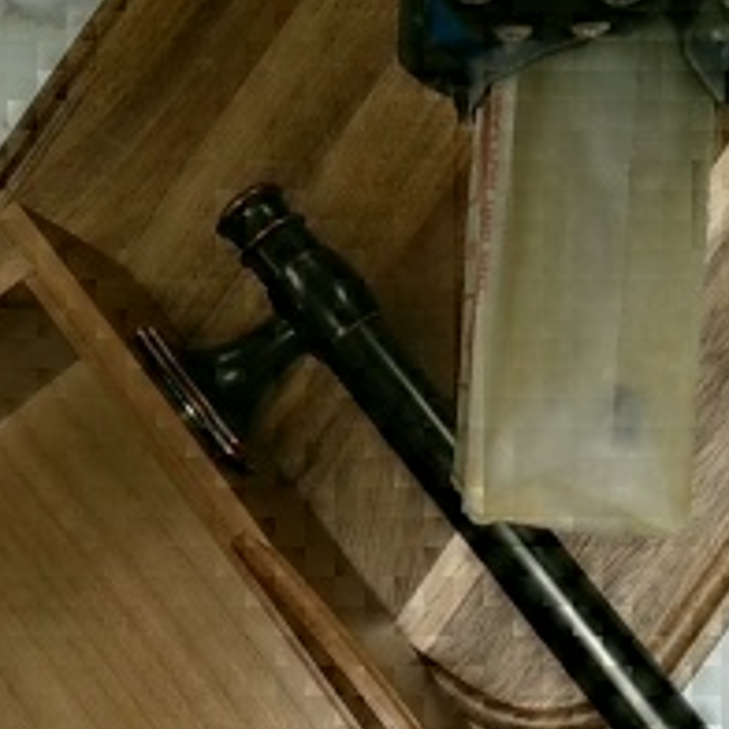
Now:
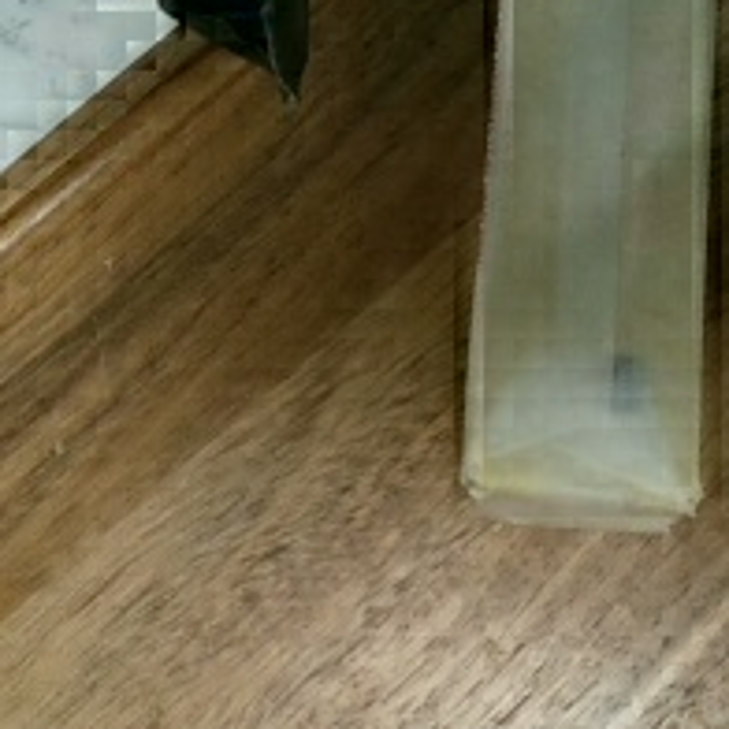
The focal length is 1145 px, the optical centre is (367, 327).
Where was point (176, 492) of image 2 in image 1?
out of view
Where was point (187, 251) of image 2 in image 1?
out of view
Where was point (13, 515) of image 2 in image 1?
out of view
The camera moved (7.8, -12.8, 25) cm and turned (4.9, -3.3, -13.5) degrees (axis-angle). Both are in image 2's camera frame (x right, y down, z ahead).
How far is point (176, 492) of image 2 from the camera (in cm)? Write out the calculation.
In image 1: out of view, so can't triangulate
Depth ≈ 19.7 cm
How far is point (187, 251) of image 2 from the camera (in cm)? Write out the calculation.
In image 1: out of view, so can't triangulate
Depth ≈ 20.7 cm
